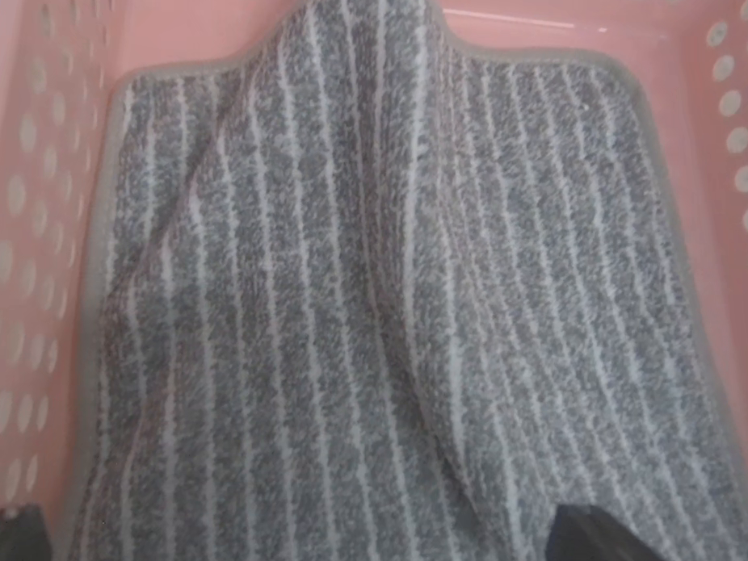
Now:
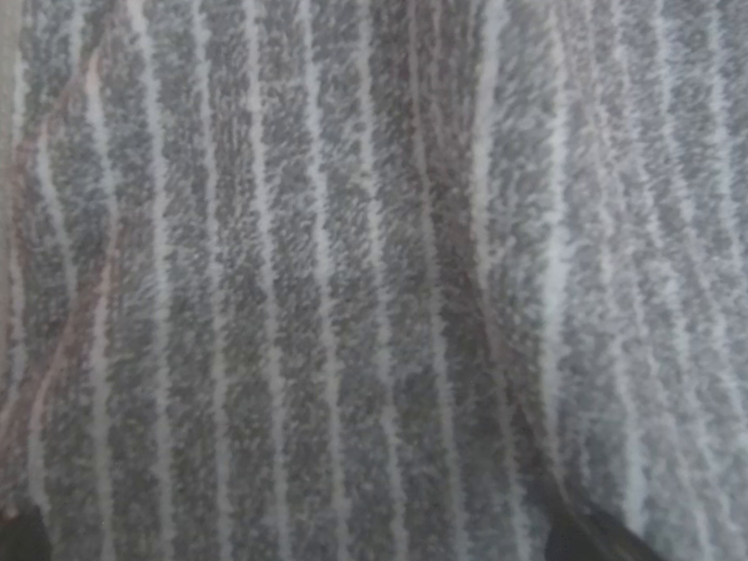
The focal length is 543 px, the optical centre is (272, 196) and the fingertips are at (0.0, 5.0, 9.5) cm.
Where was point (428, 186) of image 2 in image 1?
[378, 316]
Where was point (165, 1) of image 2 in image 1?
[213, 204]
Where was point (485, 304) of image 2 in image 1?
[417, 388]
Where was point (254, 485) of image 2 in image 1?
[273, 528]
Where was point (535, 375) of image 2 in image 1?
[449, 427]
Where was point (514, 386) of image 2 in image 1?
[440, 440]
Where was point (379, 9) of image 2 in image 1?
[343, 208]
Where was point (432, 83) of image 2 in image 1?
[377, 254]
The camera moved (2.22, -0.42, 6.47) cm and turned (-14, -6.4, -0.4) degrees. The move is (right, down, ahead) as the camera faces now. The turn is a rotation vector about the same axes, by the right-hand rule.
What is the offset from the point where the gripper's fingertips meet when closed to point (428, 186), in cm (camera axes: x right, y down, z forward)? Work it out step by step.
Same point in image 1: (378, 316)
Lens distortion: small
Without the rotation = (378, 316) rotated by (14, 6.4, 0.4) degrees = (439, 184)
Shift in x = 439 - 428 = 11 px
Pixels from centre = 439 - 272 = 167 px
Depth = (focal length × move right - pixels from centre × move ahead) / shift = (543 × 2.22 - 167 × 6.47) / 11 = (1205.46 - 1080.49) / 11 = 124.97 / 11 = 11.4 cm
Right of the camera = (x - centre x) × depth / focal length = (428 - 272) × 11.4 / 543 = 3.3 cm
Down from the camera = (y - centre y) × depth / focal length = (186 - 196) × 11.4 / 543 = -0.2 cm
Offset = (right, down, depth) - fingertips = (3.3, -0.2, 11.4) - (0.0, 5.0, 9.5) = (3.3, -5.2, 1.9) cm
Between the fingers? no
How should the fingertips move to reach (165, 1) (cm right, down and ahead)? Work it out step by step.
Same point in image 1: (213, 204)
Lens distortion: small
Without the rotation = (213, 204) rotated by (14, 6.4, 0.4) degrees = (274, 69)
Shift in x = 274 - 165 = 109 px
Pixels from centre = 274 - 272 = 2 px
Depth = (focal length × move right - pixels from centre × move ahead) / shift = (543 × 2.22 - 2 × 6.47) / 109 = (1205.46 - 12.94) / 109 = 1192.52 / 109 = 10.9 cm
Right of the camera ≈ -2.2 cm
Down from the camera ≈ -3.7 cm
Offset = (right, down, depth) - fingertips = (-2.2, -3.7, 10.9) - (0.0, 5.0, 9.5) = (-2.2, -8.7, 1.4) cm
Between the fingers? no
